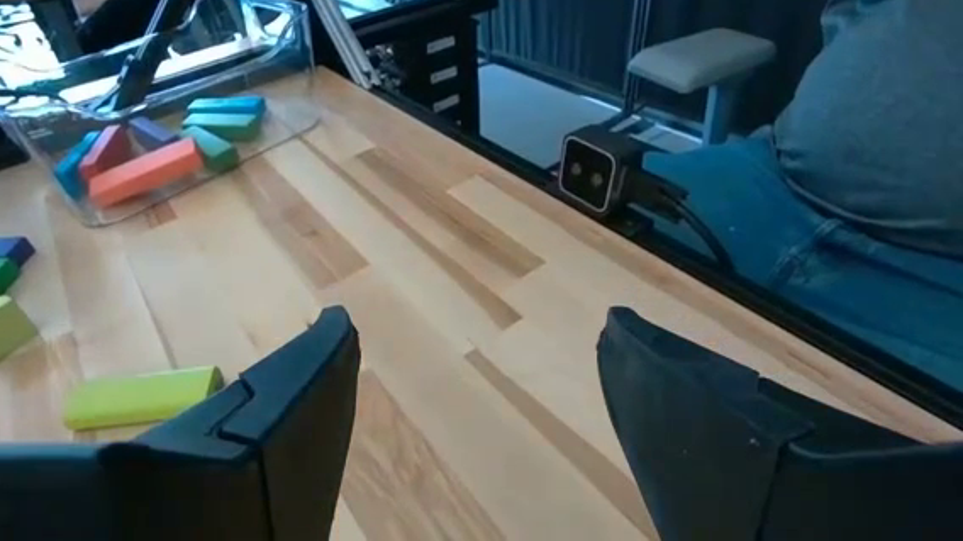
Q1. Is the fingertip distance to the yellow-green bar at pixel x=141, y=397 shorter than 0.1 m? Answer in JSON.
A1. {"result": false}

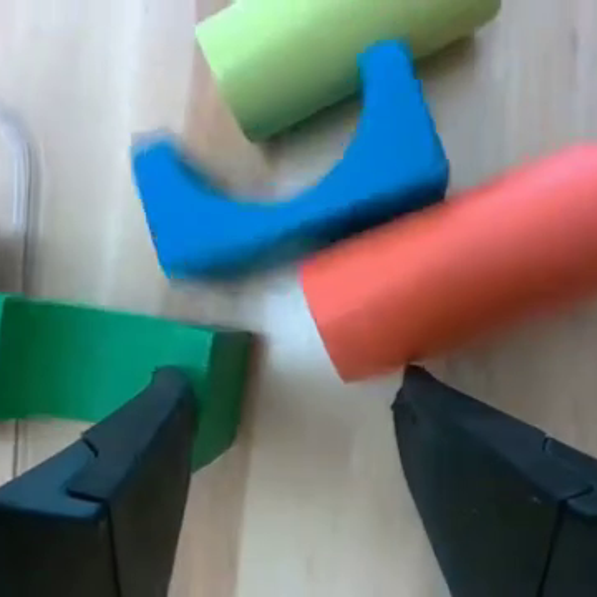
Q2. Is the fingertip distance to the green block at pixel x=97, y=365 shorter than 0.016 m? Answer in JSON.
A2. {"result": false}

